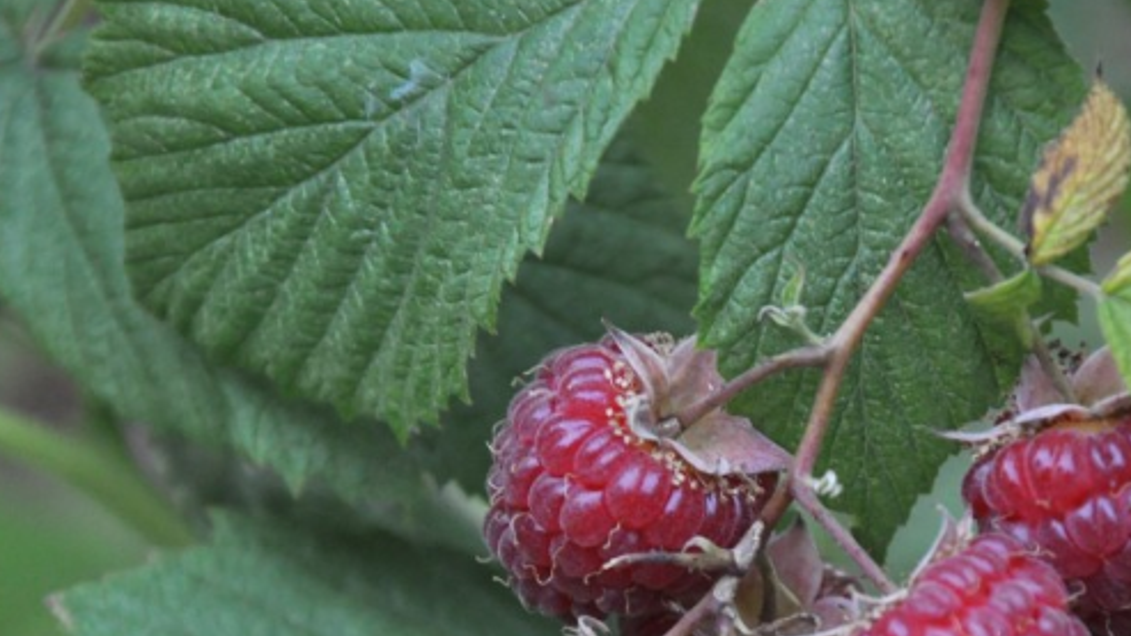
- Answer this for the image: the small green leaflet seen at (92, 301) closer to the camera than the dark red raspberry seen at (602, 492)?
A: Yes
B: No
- B
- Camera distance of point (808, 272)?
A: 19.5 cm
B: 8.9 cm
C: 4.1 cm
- A
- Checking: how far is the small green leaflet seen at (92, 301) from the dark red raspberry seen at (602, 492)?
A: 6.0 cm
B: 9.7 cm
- A
